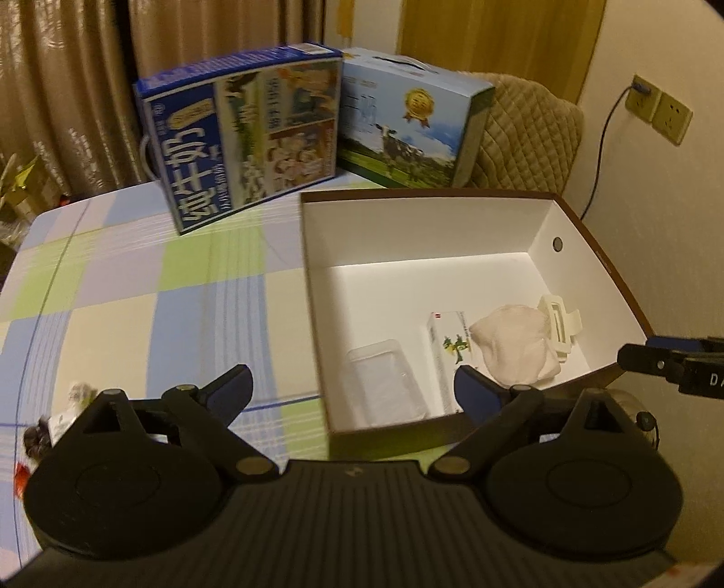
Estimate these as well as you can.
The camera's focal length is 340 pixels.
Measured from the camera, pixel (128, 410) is 7.2 cm away.
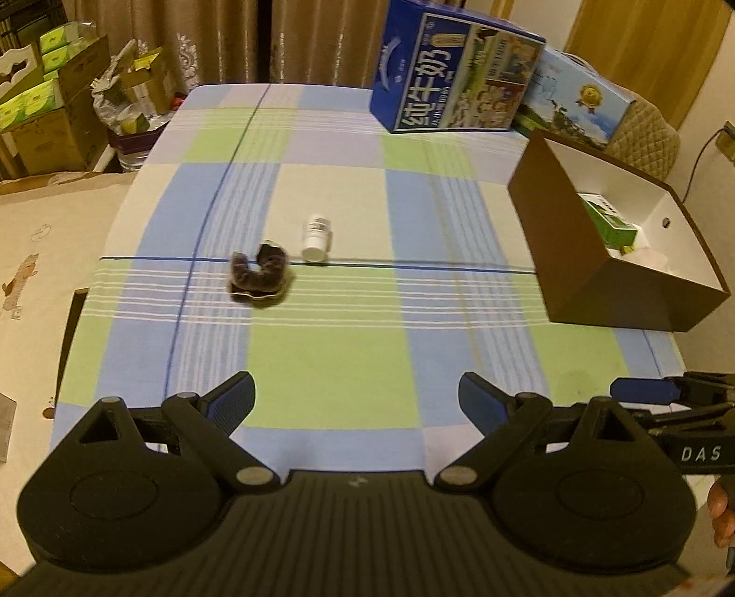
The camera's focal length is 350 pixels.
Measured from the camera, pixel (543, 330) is 36.2 cm away.
